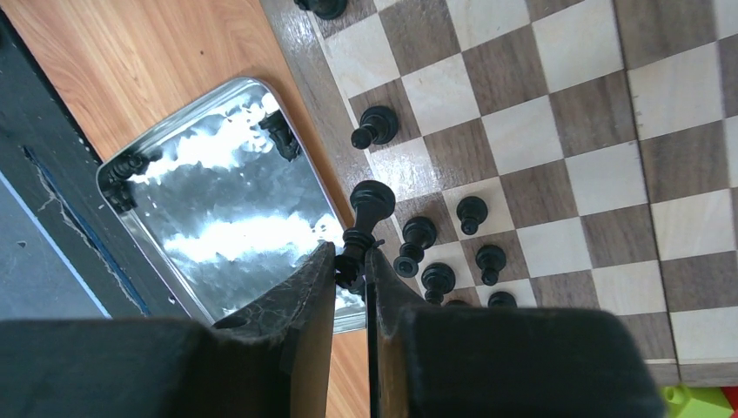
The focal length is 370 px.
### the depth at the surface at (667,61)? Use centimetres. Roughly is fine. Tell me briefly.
Roughly 15 cm.

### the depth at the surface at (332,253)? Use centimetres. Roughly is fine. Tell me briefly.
Roughly 13 cm.

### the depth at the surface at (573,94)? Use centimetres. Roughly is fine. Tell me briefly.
Roughly 16 cm.

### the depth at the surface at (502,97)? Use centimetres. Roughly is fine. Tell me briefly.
Roughly 17 cm.

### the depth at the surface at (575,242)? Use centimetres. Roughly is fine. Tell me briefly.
Roughly 19 cm.

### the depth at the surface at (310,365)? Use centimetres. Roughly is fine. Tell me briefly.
Roughly 8 cm.

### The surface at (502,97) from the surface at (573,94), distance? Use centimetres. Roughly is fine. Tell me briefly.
Around 3 cm.

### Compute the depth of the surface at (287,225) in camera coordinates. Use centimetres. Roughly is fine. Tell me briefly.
About 26 cm from the camera.

